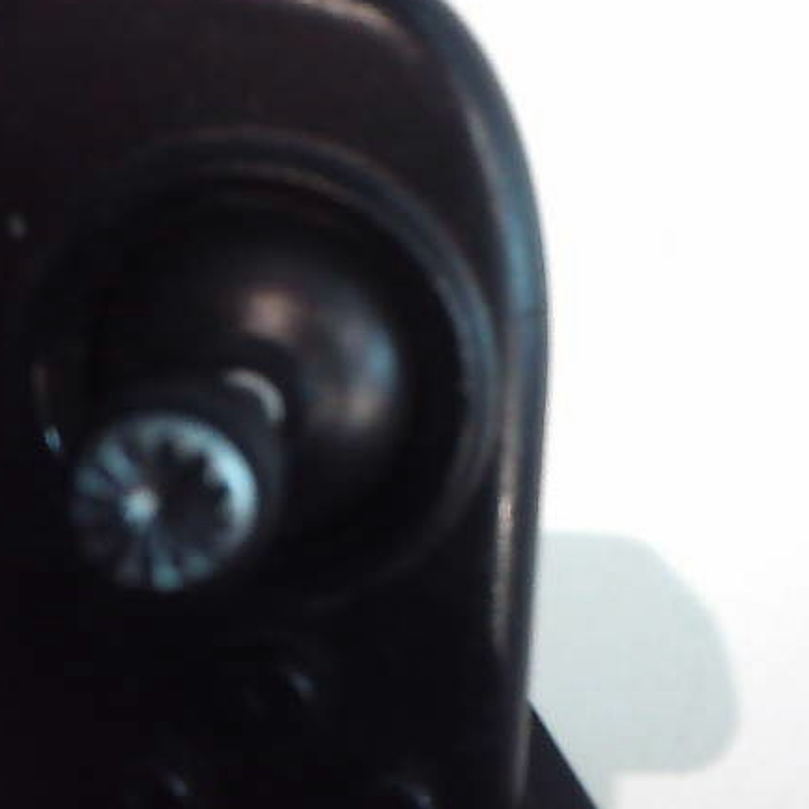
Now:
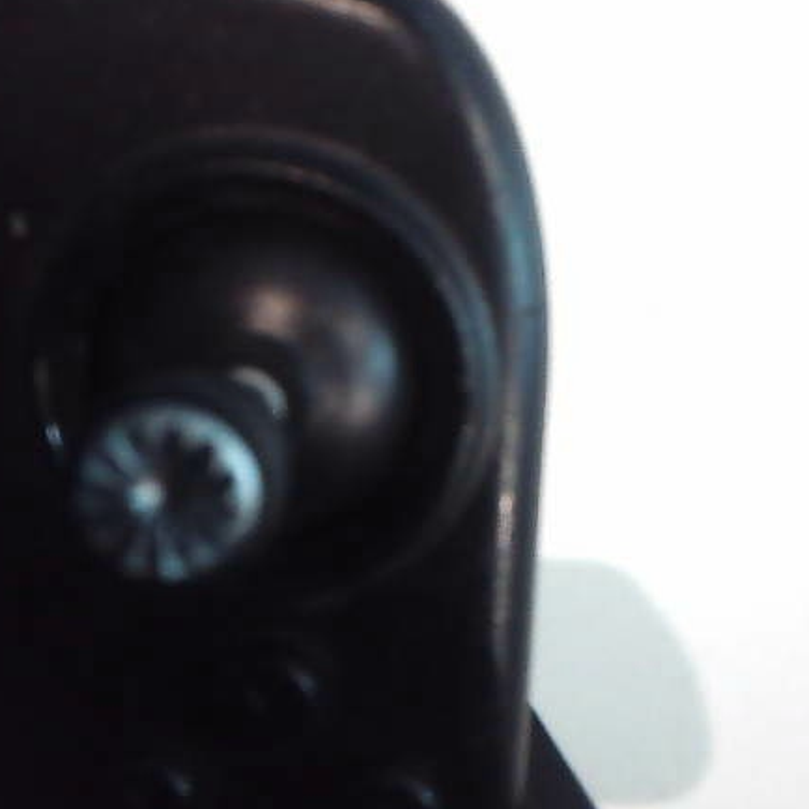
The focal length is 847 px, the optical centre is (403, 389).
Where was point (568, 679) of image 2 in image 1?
[590, 651]
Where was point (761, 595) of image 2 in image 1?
[789, 563]
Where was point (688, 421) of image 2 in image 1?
[712, 385]
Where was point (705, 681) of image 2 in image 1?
[731, 651]
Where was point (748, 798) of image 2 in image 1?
[776, 768]
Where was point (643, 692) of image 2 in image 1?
[667, 663]
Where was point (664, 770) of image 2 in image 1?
[689, 741]
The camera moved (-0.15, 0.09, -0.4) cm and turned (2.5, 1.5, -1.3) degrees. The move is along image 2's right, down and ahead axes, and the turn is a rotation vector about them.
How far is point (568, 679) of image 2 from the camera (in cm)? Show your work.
In image 1: (590, 651)
Lens distortion: small
Without the rotation = (590, 651) rotated by (-2.5, -1.5, 1.3) degrees = (563, 695)
Disparity in y = 695 - 679 = 16 px
Pixels from centre = 695 - 389 = 306 px
Depth = (focal length * move down - pixels from centre * move ahead) / disparity = (847 * 0.09 - 306 * (-0.4)) / 16 = (76.23 - (-122.4)) / 16 = 198.63 / 16 = 12.4 cm
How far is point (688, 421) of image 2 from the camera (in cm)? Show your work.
In image 1: (712, 385)
Lens distortion: small
Without the rotation = (712, 385) rotated by (-2.5, -1.5, 1.3) degrees = (687, 429)
Disparity in y = 429 - 421 = 8 px, too small to triangulate
Depth by eye ~ 10.7 cm
